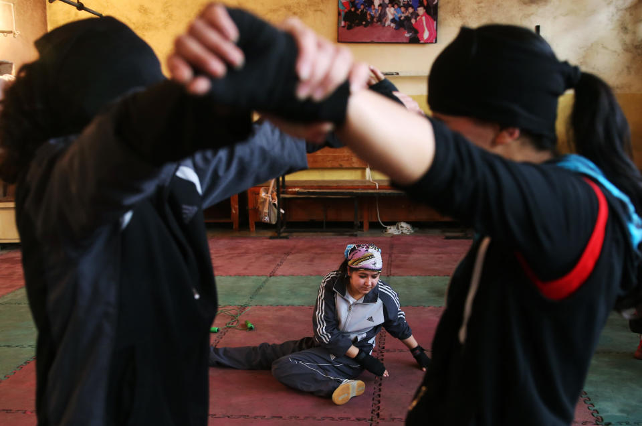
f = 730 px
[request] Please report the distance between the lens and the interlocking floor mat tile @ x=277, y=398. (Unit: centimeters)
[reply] The depth is 340.9 centimeters.
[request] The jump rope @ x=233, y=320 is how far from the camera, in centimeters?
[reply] Approximately 431.6 centimeters.
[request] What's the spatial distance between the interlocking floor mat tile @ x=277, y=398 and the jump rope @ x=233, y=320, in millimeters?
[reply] Around 987 millimeters, point to point.
